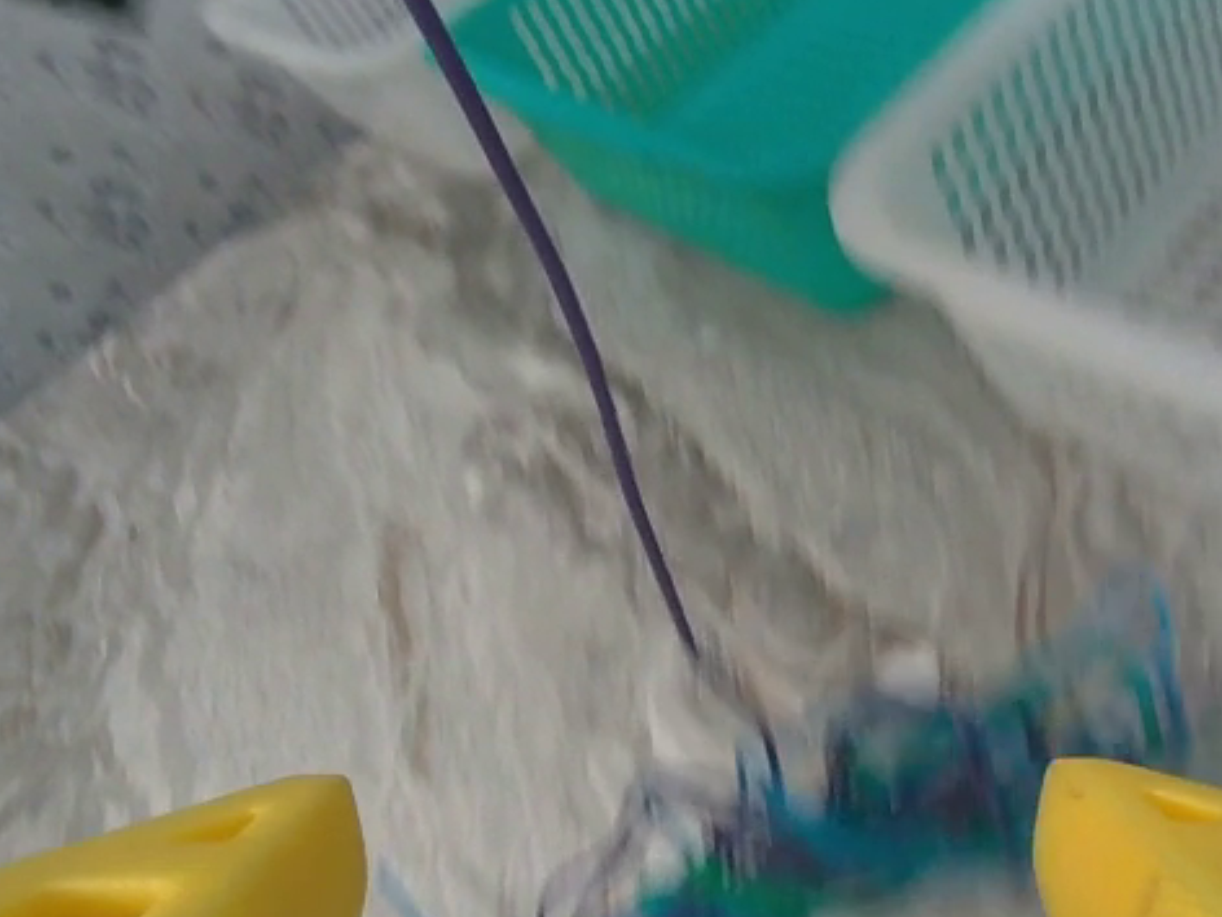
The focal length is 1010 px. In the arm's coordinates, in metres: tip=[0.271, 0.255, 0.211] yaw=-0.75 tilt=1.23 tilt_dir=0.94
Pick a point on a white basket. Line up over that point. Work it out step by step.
White basket: at (1197, 187)
Going straight down, the gripper lands: below the image
Offset right in the image ≈ 0.145 m
Offset up in the image ≈ 0.284 m
Image right, in the arm's axes = (cos(yaw), sin(yaw)) = (cos(-0.75), sin(-0.75)) = (0.732, -0.682)
Image up, in the arm's axes = (-sin(yaw), cos(yaw)) = (0.682, 0.732)
Move = offset right × image right + offset up × image up = 0.145 × (0.732, -0.682) + 0.284 × (0.682, 0.732) = (0.300, 0.109) m
Target = tip + move = (0.271, 0.255) + (0.300, 0.109) = (0.571, 0.364) m
Length of the move = √(0.300² + 0.109²) = 0.319 m
Lined up already (within 0.02 m)? 0.319 ≥ 0.02, so no
